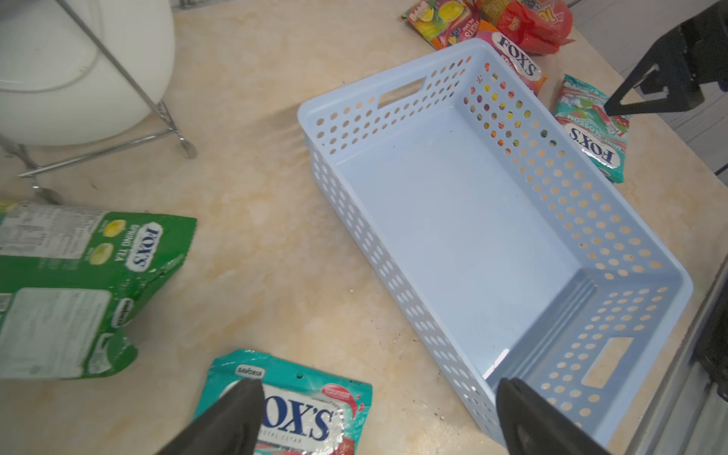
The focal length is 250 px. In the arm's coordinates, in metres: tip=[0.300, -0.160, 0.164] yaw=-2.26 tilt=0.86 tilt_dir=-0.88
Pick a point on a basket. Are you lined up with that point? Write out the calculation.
Basket: at (537, 286)
Where the gripper would land if lowered vertically: (337, 363)
Gap right in the picture ~ 0.233 m
Gap up in the picture ~ 0.074 m
Picture right, in the arm's axes = (cos(yaw), sin(yaw)) = (cos(-2.26), sin(-2.26)) = (-0.636, -0.772)
Picture up, in the arm's axes = (-sin(yaw), cos(yaw)) = (0.772, -0.636)
Move = gap right * picture right + gap up * picture up = 0.233 * (-0.636, -0.772) + 0.074 * (0.772, -0.636) = (-0.091, -0.227) m
Target = tip + move = (0.300, -0.160) + (-0.091, -0.227) = (0.209, -0.387) m
Length of the move = sqrt((-0.091)**2 + (-0.227)**2) = 0.245 m
Lined up (within 0.02 m)? 0.245 >= 0.02, so no
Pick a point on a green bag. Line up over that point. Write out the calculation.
Green bag: at (87, 262)
Where the gripper would land if lowered vertically: (337, 363)
Gap right in the picture ~ -0.198 m
Gap up in the picture ~ 0.071 m
Picture right, in the arm's axes = (cos(yaw), sin(yaw)) = (cos(-2.26), sin(-2.26)) = (-0.636, -0.772)
Picture up, in the arm's axes = (-sin(yaw), cos(yaw)) = (0.772, -0.636)
Move = gap right * picture right + gap up * picture up = -0.198 * (-0.636, -0.772) + 0.071 * (0.772, -0.636) = (0.181, 0.108) m
Target = tip + move = (0.300, -0.160) + (0.181, 0.108) = (0.481, -0.052) m
Length of the move = sqrt(0.181**2 + 0.108**2) = 0.211 m
Lined up before moving (within 0.02 m)? 0.211 >= 0.02, so no
